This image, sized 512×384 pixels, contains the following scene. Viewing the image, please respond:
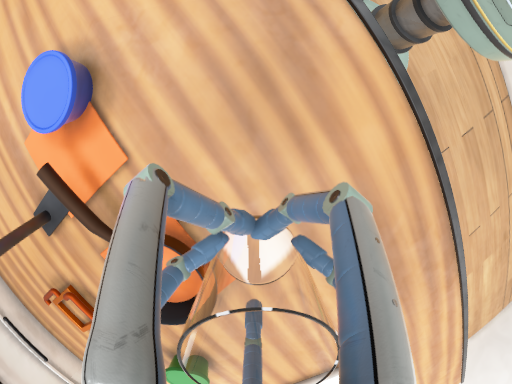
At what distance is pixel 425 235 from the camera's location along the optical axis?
1.024 feet

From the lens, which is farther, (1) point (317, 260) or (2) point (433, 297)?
(2) point (433, 297)

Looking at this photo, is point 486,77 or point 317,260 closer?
point 317,260

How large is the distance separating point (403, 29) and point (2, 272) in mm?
1185

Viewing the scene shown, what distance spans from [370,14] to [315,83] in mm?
114

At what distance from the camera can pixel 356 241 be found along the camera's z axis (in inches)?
2.40

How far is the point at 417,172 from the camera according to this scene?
28.1 cm

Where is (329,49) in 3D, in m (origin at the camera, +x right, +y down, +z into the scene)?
(0.082, -0.159, 0.237)

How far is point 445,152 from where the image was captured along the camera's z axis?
115.4 centimetres

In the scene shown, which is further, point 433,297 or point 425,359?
point 425,359

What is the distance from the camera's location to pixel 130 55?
23.8 cm

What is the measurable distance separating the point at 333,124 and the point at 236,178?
128 mm

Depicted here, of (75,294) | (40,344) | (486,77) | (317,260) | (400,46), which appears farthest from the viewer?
(486,77)

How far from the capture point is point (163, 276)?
0.132 metres

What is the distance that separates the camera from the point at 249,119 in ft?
0.870

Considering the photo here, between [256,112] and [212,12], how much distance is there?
0.130 m

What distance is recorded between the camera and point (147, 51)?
23.8cm

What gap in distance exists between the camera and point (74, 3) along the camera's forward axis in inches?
8.10

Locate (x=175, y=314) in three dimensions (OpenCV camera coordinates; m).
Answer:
(-0.120, 0.183, 0.326)

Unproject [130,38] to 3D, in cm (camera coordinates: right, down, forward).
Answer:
(-15.0, -18.4, 23.1)

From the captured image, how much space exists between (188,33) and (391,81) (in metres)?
0.242

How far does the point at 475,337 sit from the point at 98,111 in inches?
144.72

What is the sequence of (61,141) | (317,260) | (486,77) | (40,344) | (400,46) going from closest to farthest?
(317,260), (61,141), (40,344), (400,46), (486,77)
